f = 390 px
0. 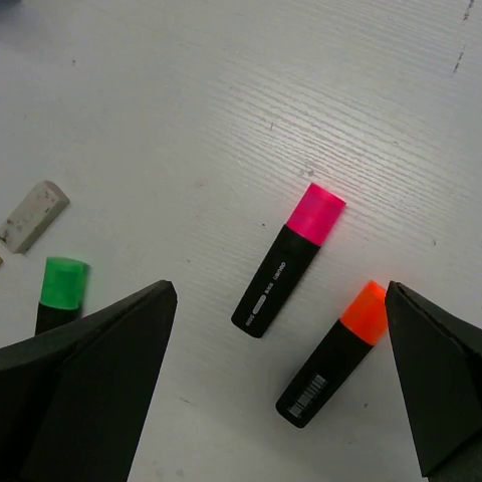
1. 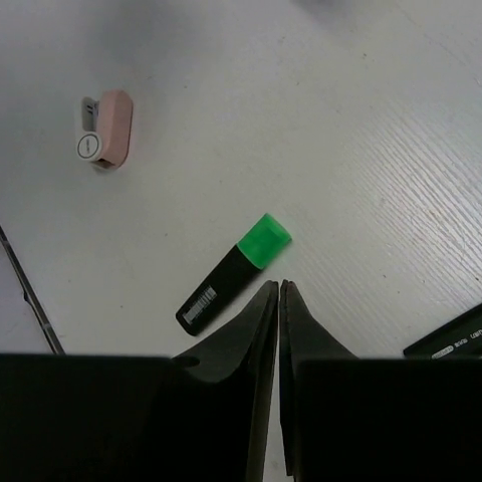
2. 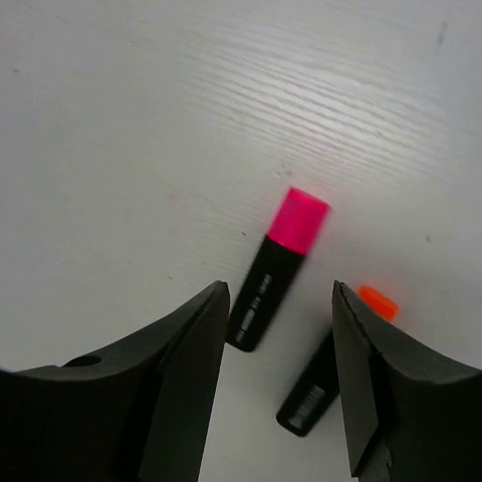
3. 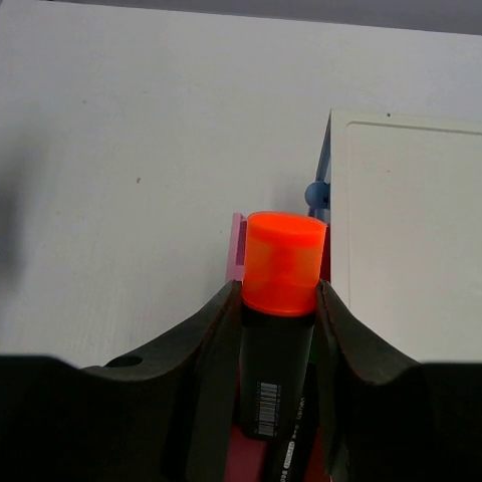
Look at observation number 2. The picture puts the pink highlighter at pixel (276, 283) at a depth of 9.2 inches.
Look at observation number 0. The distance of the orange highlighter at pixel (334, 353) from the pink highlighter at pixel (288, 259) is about 2.6 inches.
